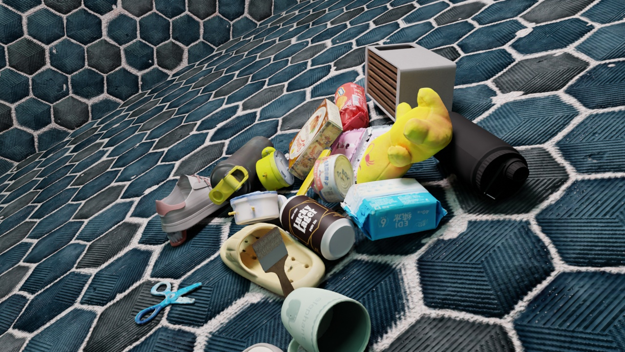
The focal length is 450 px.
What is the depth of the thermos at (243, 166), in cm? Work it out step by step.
Opposite edges: (209, 193), (272, 145)
True size parallel to the image plane ≈ 17.9 cm
Apparent size = √((272 − 209)² + (193 − 145)²) = 79 px
Distance = focal length × true size ÷ apparent size = 450 × 17.9 ÷ 79 = 102.0 cm
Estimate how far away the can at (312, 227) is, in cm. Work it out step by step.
Opposite edges: (281, 205), (351, 248)
True size parallel to the image plane ≈ 13.5 cm
Apparent size = √((351 − 281)² + (248 − 205)²) = 82 px
Distance = focal length × true size ÷ apparent size = 450 × 13.5 ÷ 82 = 74.1 cm
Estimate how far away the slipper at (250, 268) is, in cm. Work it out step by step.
Opposite edges: (232, 235), (317, 286)
True size parallel to the image plane ≈ 16.8 cm
Apparent size = √((317 − 232)² + (286 − 235)²) = 99 px
Distance = focal length × true size ÷ apparent size = 450 × 16.8 ÷ 99 = 76.4 cm
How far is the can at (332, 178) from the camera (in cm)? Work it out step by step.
Opposite edges: (332, 154), (332, 202)
True size parallel to the image plane ≈ 8.6 cm
Apparent size = 202 − 154 = 48 px
Distance = focal length × true size ÷ apparent size = 450 × 8.6 ÷ 48 = 80.6 cm
